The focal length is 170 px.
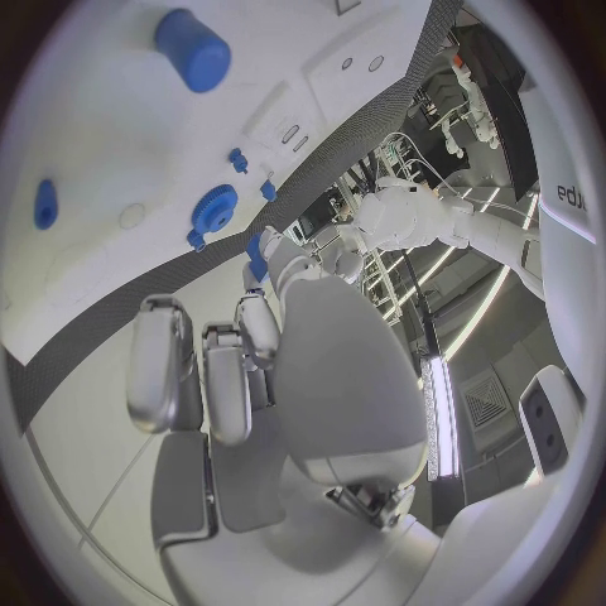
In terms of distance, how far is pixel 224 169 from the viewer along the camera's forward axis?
14.5cm

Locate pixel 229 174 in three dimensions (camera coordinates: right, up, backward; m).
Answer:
(-0.077, 0.114, -0.159)

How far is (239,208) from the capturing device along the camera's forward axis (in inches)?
9.85

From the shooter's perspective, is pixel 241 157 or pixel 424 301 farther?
pixel 424 301

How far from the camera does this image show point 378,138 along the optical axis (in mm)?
403

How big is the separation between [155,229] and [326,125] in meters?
0.237

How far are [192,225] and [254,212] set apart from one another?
0.158 metres

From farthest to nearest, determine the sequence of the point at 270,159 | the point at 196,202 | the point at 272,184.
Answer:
the point at 272,184, the point at 270,159, the point at 196,202

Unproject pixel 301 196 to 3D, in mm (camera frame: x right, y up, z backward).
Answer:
(7, 251, -461)

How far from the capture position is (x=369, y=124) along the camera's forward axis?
278 millimetres

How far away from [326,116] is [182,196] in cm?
18.7

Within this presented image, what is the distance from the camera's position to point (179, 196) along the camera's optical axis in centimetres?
12.4

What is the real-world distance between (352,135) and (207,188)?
325 mm

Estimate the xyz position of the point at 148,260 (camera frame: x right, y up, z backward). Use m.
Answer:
(-0.175, 0.040, -0.151)

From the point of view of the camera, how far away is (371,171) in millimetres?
626

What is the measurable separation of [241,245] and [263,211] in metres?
0.135

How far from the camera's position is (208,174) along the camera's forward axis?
0.134 meters

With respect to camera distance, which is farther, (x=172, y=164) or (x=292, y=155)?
(x=292, y=155)

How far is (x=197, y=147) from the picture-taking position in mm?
97

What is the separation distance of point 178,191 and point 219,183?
5.1 centimetres

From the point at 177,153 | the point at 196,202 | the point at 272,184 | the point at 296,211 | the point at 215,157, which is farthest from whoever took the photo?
the point at 296,211

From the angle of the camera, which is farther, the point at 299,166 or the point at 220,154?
the point at 299,166

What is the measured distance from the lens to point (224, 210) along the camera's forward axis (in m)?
0.178
